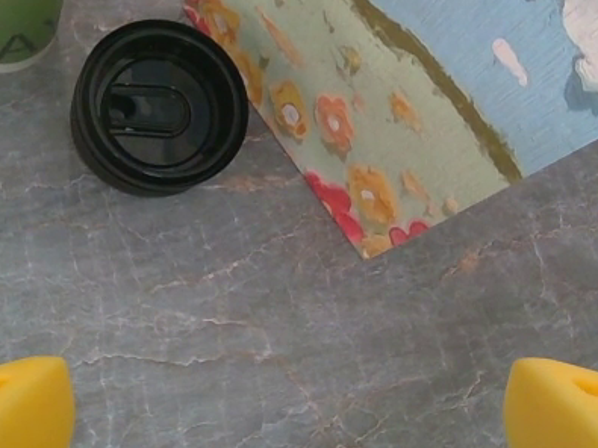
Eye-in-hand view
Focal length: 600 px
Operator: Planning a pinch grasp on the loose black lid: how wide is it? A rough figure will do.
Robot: Close to 4 inches.
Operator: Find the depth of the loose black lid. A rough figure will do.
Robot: That's 13 inches.
